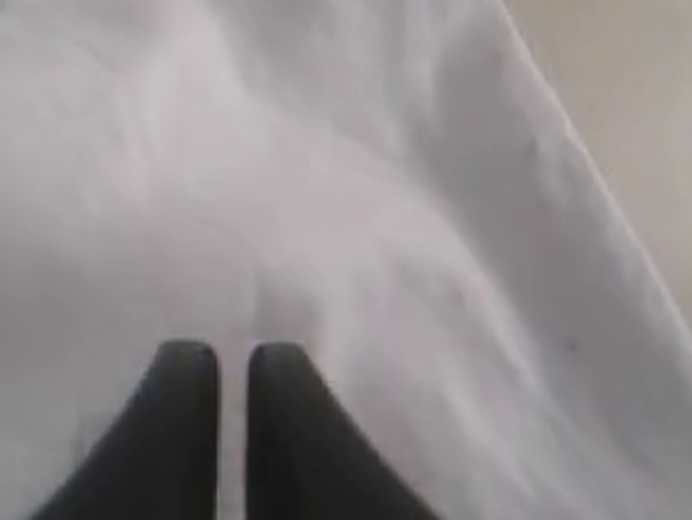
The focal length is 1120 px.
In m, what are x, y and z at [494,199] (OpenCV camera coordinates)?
(0.037, -0.015, 0.283)

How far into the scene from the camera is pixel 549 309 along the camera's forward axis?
0.935 feet

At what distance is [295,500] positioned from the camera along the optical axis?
0.084 metres

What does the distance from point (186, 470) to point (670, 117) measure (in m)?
0.283

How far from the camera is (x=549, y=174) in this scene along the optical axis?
0.291 m

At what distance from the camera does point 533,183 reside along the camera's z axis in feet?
0.947

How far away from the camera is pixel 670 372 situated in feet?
0.973

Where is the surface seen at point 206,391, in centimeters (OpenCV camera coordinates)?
(-1.3, 1.2, 10.4)

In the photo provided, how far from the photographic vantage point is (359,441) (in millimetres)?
93

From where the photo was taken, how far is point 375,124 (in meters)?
0.269

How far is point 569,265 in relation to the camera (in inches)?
11.41

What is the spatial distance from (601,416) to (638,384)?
14 mm

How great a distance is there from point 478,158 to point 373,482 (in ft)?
0.659

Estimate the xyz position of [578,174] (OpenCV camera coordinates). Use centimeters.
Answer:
(6.0, -2.2, 29.4)

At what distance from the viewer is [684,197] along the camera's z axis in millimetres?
337

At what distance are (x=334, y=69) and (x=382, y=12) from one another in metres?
0.022
